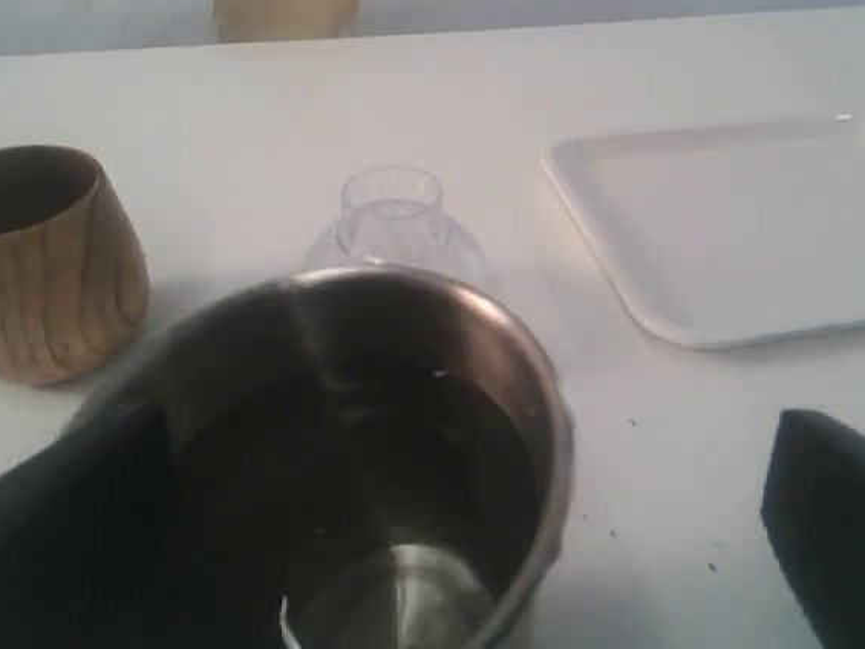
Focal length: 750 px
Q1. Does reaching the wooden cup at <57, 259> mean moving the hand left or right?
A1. left

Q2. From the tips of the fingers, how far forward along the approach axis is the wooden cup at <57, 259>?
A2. 14.7 centimeters

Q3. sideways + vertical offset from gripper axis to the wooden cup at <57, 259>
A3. left by 14.2 centimeters, down by 2.5 centimeters

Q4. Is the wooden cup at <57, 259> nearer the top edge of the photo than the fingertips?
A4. yes

